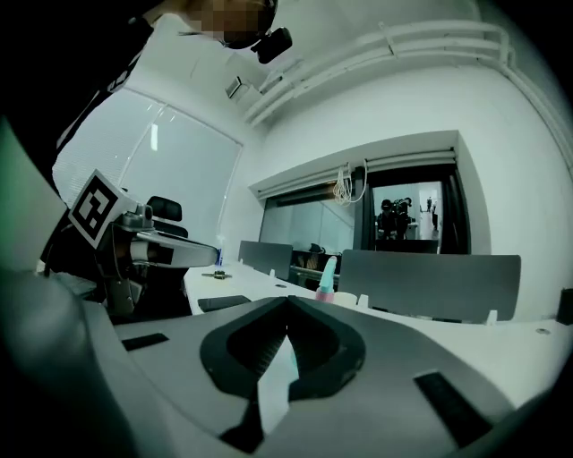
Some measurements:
Camera distance of the point at (386, 130)? Measure in meters. Leave out the unit. -> 0.70
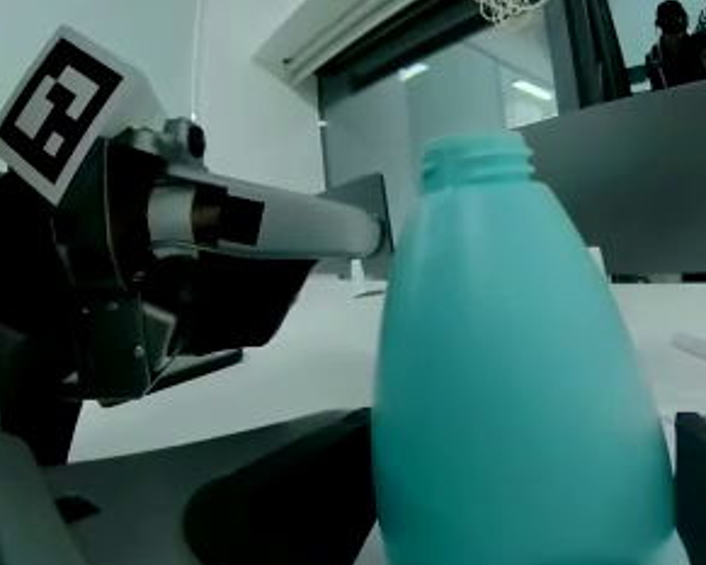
Camera distance of the point at (481, 420)? Measure in meters. Leave out the unit. -> 0.06
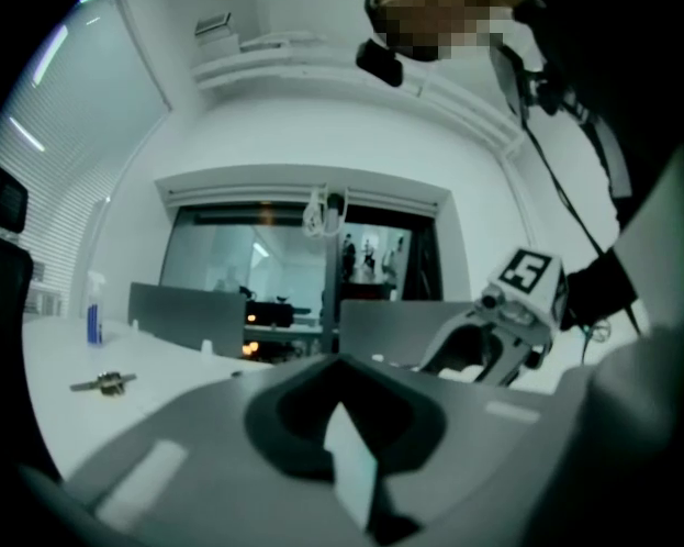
Camera distance of the point at (315, 278)? Measure in meters. Leave out the unit. -> 1.20
